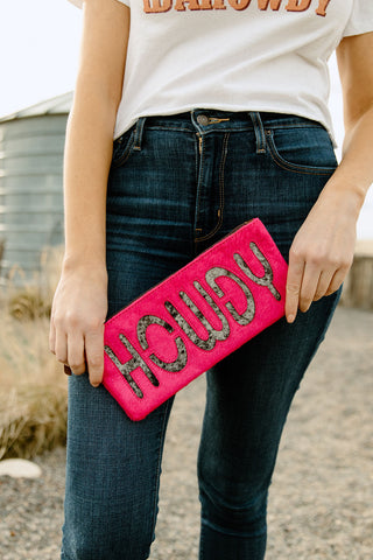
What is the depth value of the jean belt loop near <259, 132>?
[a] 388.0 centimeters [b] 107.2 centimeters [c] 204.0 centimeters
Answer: [b] 107.2 centimeters
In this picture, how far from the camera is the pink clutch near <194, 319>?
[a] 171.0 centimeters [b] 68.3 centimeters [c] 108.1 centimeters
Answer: [c] 108.1 centimeters
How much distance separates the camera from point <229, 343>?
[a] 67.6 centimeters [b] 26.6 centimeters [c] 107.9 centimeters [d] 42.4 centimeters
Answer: [c] 107.9 centimeters
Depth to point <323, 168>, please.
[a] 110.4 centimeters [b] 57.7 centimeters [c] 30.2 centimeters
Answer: [a] 110.4 centimeters
